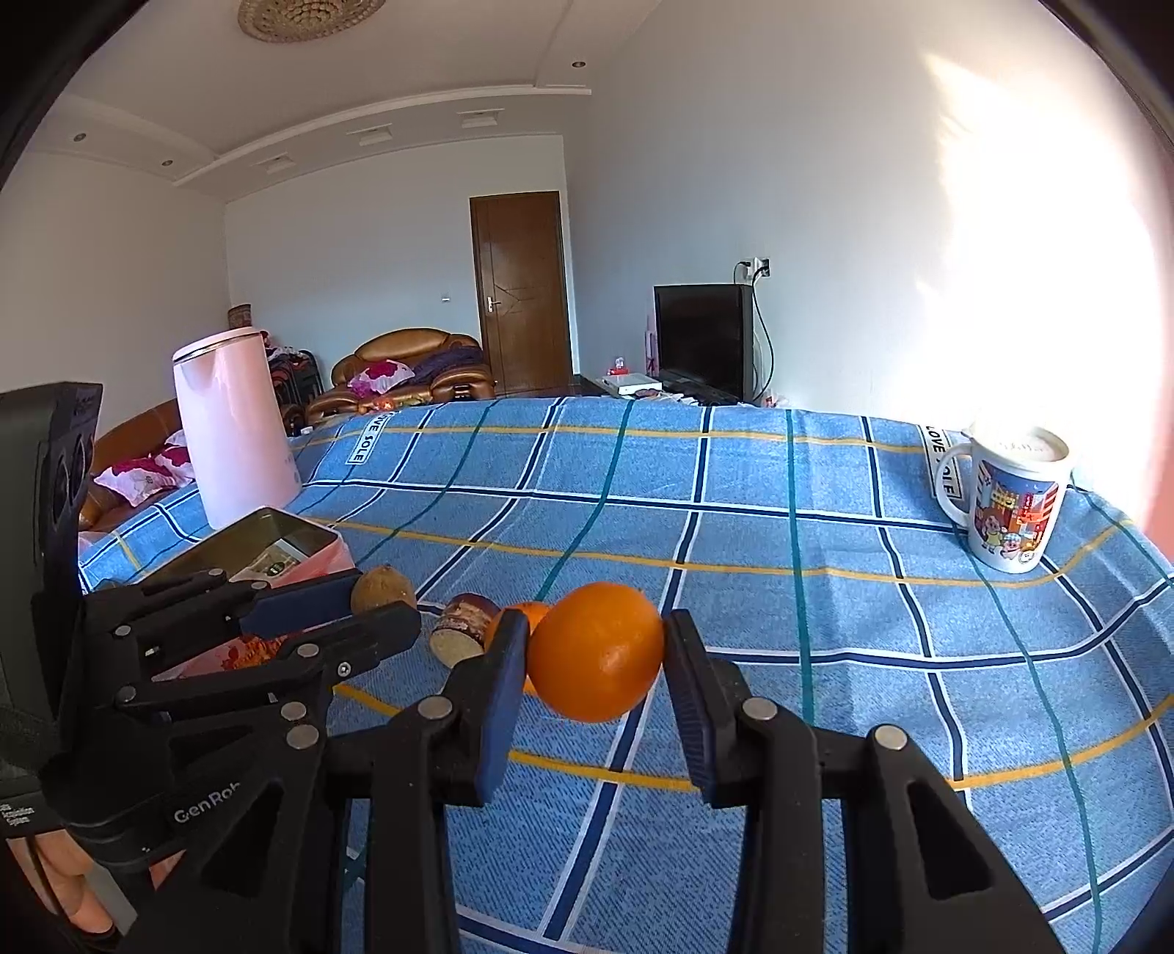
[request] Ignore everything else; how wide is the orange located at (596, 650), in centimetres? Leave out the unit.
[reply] 3.7
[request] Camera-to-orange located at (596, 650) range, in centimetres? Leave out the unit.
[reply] 10.5
